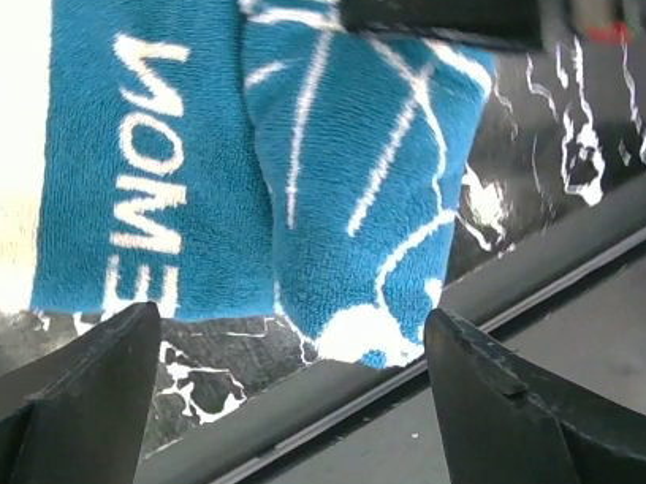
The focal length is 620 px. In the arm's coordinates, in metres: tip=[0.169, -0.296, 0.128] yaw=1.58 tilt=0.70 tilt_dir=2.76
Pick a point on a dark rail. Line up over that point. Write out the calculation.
Dark rail: at (263, 461)
Where the gripper would land: (224, 249)
Gap right in the picture ≈ 0.025 m
Gap up in the picture ≈ -0.114 m
Picture right, in the arm's axes = (cos(yaw), sin(yaw)) = (cos(1.58), sin(1.58)) = (-0.009, 1.000)
Picture up, in the arm's axes = (-sin(yaw), cos(yaw)) = (-1.000, -0.009)
Move = gap right * picture right + gap up * picture up = 0.025 * (-0.009, 1.000) + (-0.114) * (-1.000, -0.009) = (0.114, 0.026) m
Target = tip + move = (0.169, -0.296) + (0.114, 0.026) = (0.283, -0.270) m
Distance to move = sqrt(0.114^2 + 0.026^2) = 0.117 m
Lined up before the move (within 0.02 m)? 0.117 >= 0.02, so no
